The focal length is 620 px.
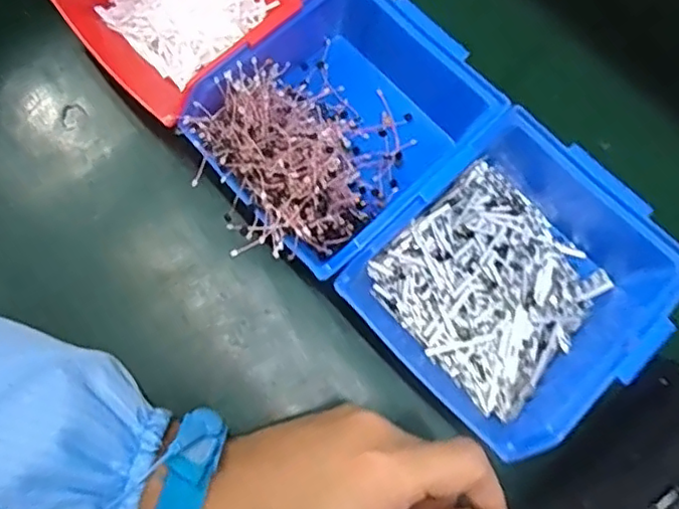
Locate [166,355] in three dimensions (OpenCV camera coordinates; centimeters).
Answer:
(-9.9, 5.7, 35.1)

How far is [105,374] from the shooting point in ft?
0.977

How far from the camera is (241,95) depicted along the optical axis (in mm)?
327

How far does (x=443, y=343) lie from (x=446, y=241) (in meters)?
0.058

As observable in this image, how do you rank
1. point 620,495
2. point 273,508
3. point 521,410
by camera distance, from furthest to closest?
1. point 521,410
2. point 620,495
3. point 273,508

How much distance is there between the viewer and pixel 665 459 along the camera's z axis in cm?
32.1

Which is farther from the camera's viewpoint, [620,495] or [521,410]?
[521,410]

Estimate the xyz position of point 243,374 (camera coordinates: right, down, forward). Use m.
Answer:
(-0.056, 0.067, 0.358)

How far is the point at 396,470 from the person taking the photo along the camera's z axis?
28.6 centimetres

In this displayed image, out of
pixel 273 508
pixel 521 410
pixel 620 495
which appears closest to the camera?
pixel 273 508

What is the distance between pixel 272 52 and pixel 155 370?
192mm

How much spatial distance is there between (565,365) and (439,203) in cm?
10.8

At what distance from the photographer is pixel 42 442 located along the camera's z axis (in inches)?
10.22

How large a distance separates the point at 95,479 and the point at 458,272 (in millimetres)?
217

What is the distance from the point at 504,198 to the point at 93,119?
0.844 ft

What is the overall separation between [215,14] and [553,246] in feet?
0.817

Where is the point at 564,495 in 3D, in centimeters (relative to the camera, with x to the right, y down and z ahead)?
(10.9, 11.8, 34.6)

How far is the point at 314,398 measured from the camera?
36.1 cm

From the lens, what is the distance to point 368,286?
0.361 m

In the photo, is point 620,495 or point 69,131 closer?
point 620,495

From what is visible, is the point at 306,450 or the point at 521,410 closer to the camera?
the point at 306,450

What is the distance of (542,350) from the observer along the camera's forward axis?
0.363 m

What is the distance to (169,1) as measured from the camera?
37.4cm
